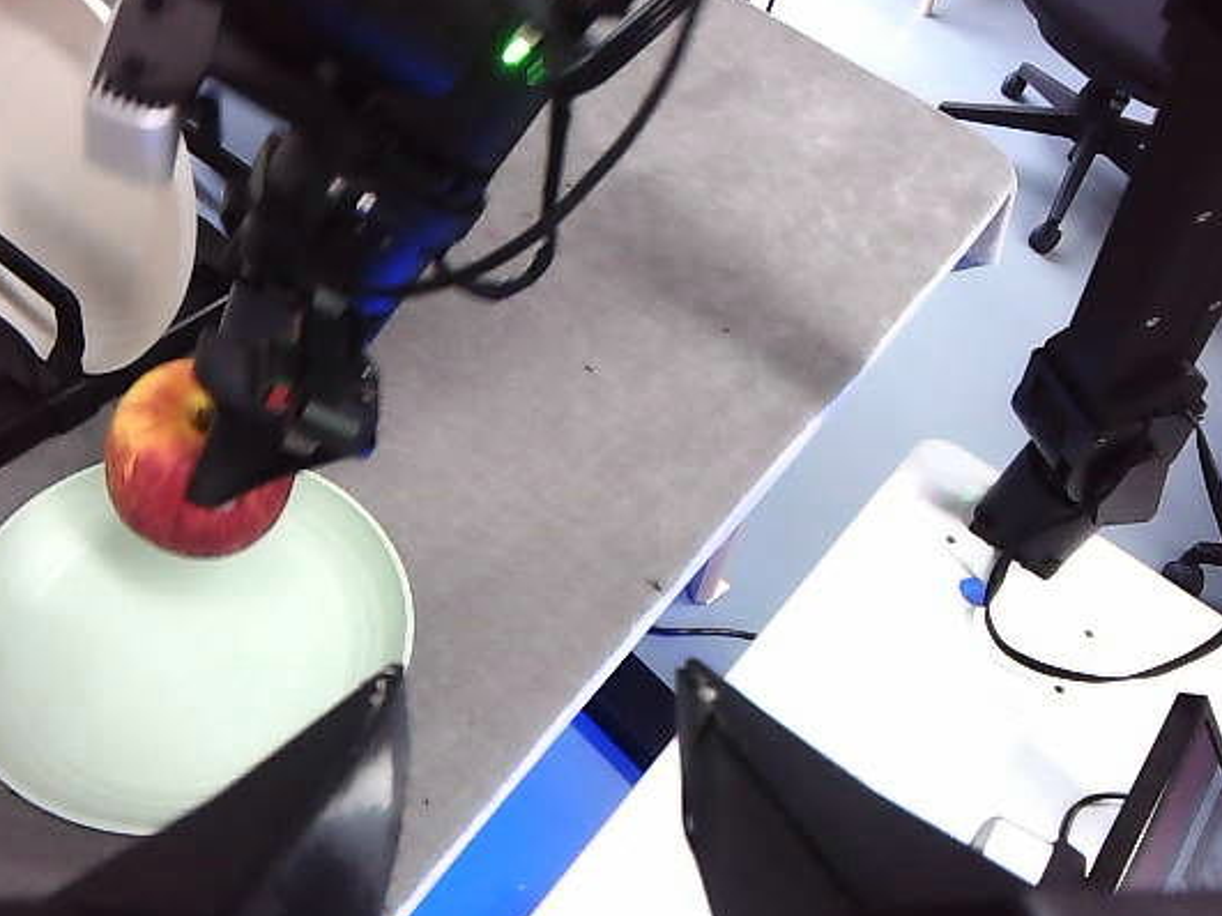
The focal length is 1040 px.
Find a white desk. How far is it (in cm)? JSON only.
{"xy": [944, 696], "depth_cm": 56.6}
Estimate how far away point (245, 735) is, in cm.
47.5
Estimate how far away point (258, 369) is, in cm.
35.0
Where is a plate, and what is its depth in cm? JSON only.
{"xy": [171, 673], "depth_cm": 48.6}
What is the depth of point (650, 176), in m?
0.800
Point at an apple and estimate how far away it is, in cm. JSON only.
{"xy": [162, 477], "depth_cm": 40.0}
